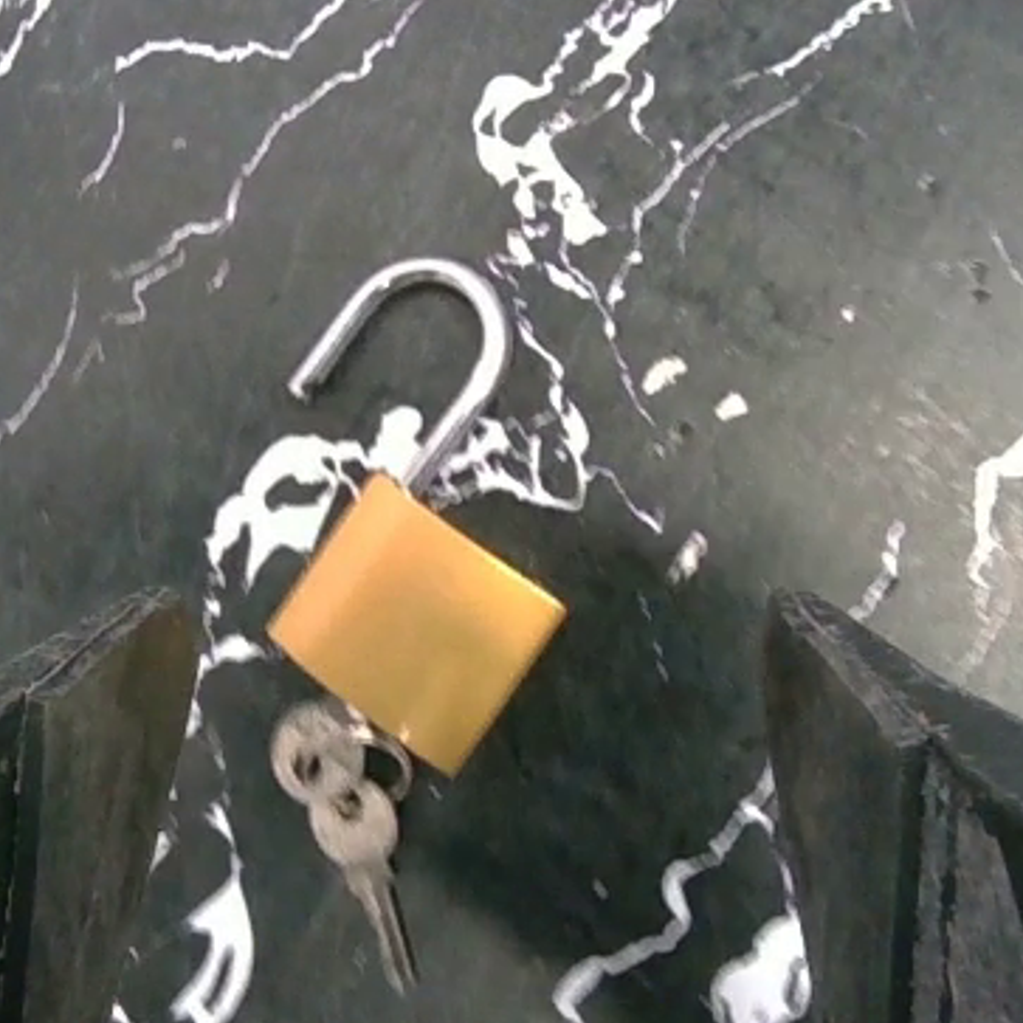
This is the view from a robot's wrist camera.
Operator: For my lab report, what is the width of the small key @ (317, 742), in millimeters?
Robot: ~14 mm
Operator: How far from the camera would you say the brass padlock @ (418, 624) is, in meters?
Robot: ~0.182 m
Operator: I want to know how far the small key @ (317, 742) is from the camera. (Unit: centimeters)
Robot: ~18.9 cm
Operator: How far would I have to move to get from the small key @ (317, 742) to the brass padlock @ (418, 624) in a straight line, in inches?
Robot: ~1.0 in
